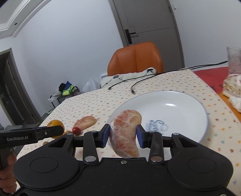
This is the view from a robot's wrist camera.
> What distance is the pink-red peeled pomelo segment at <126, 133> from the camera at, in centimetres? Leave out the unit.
12.0
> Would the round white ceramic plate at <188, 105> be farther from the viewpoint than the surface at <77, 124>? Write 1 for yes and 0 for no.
0
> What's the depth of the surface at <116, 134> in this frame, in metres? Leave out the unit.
0.119
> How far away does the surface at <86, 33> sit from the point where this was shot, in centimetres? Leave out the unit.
149.5
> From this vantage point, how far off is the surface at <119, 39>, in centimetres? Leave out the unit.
152.2
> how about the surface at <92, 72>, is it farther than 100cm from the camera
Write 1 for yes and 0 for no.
1
